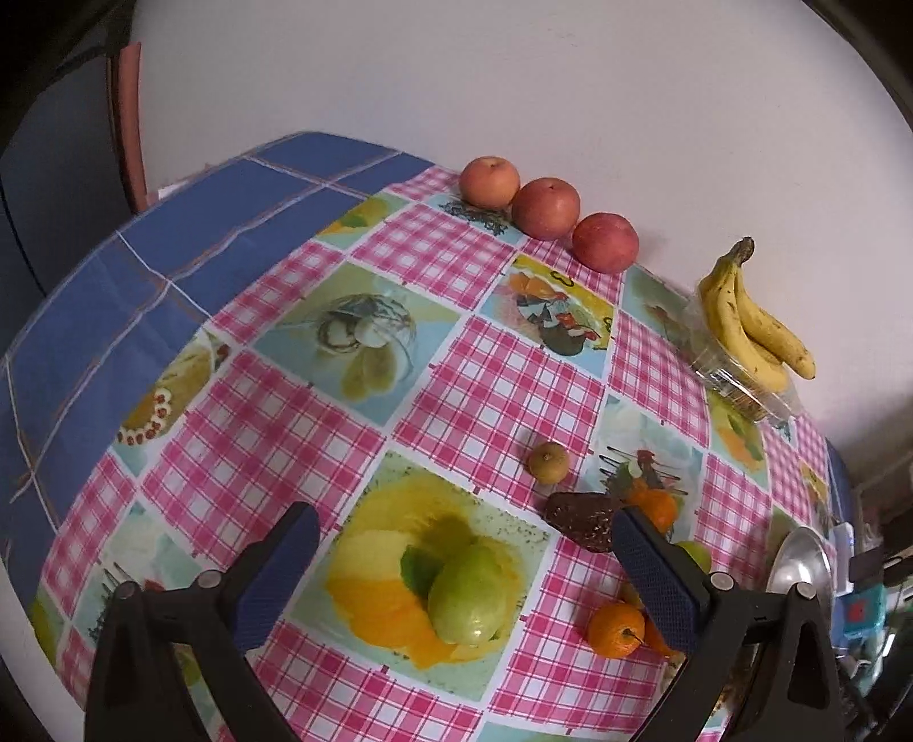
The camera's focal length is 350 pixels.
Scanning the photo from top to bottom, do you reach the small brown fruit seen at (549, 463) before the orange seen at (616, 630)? yes
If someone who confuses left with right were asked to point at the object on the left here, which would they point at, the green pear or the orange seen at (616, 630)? the orange
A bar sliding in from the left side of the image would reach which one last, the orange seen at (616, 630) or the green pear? the orange
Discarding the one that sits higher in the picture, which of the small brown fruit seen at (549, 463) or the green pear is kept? the green pear
